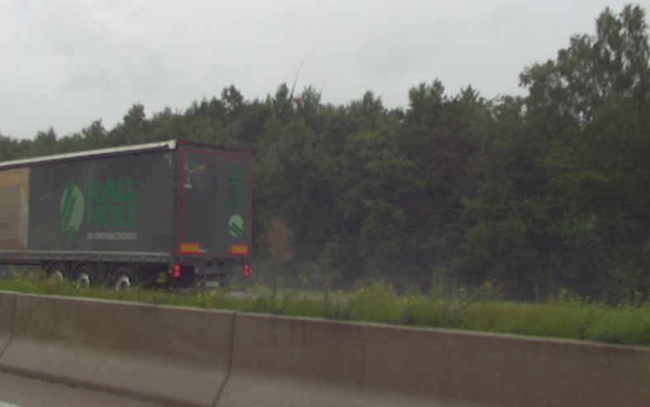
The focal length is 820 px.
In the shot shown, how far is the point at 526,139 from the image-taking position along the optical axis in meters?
55.0

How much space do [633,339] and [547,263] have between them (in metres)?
49.5

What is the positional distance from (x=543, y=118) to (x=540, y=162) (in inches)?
165

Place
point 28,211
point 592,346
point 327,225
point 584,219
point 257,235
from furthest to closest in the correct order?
point 584,219 → point 28,211 → point 327,225 → point 257,235 → point 592,346

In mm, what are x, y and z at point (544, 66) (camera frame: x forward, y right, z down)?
(56878, 15225, -9211)

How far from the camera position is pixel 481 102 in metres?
51.8

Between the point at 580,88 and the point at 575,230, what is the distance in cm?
1046

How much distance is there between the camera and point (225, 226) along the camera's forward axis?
18195 millimetres

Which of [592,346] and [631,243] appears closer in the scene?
[592,346]

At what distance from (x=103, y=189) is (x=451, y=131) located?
39.0m

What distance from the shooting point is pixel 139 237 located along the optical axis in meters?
20.3

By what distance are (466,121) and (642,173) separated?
12.3 meters

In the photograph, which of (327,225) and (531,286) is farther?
(531,286)

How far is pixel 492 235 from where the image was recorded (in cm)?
5111

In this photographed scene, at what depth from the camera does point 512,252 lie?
5053 centimetres

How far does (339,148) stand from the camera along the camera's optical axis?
19461 mm

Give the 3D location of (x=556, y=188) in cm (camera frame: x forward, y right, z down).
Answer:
(5202, 1471, -92)

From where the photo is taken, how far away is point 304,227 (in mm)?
19701

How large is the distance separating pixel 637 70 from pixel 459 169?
43.6 feet

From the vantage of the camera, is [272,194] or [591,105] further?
[591,105]

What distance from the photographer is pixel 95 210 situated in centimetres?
2164

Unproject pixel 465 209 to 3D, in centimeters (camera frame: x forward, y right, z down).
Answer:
(5156, 891, 38)

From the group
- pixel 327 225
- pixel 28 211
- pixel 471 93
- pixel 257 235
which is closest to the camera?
pixel 257 235
